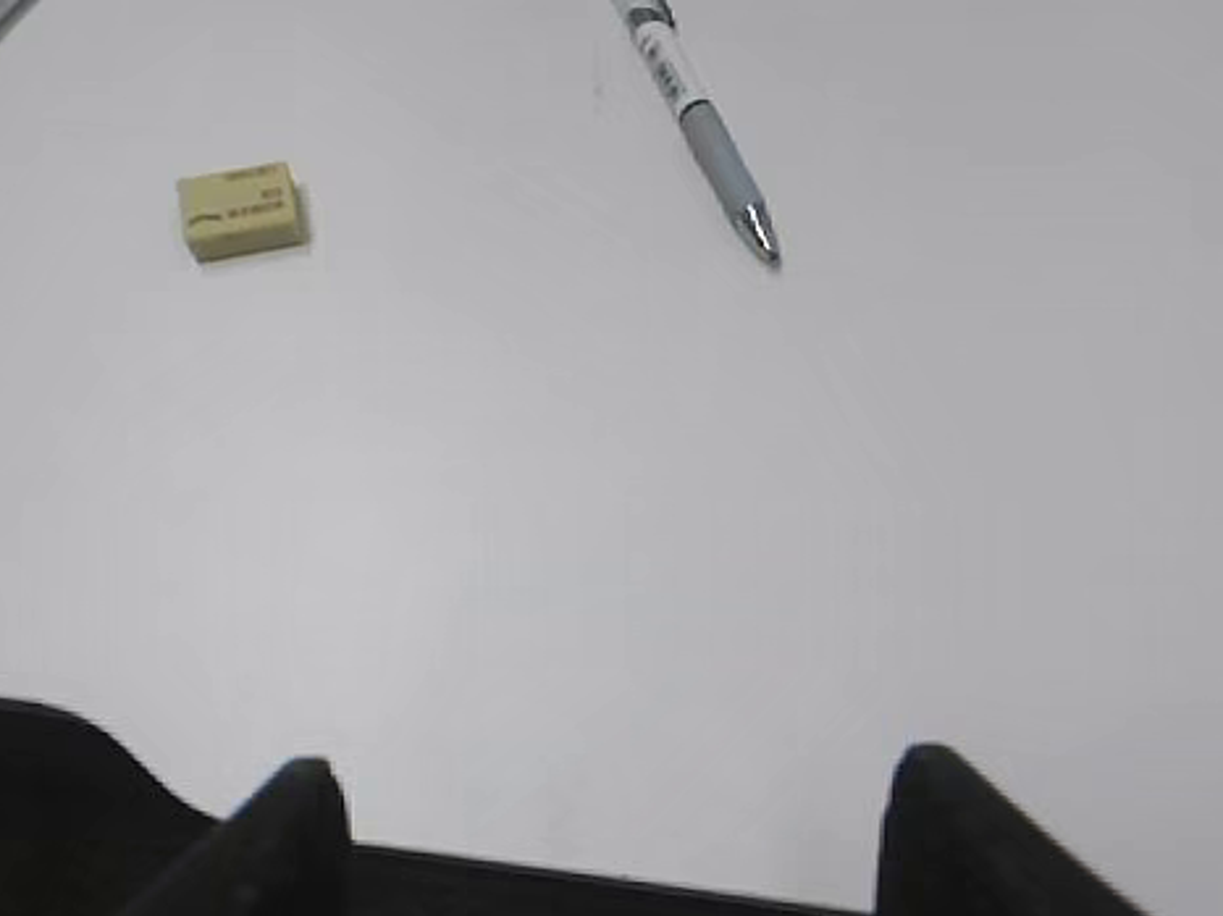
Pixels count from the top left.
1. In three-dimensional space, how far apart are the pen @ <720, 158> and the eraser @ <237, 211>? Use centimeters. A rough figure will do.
14
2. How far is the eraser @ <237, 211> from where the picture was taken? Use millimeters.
366
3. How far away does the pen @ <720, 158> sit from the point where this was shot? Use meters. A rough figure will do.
0.38
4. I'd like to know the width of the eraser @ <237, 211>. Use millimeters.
31
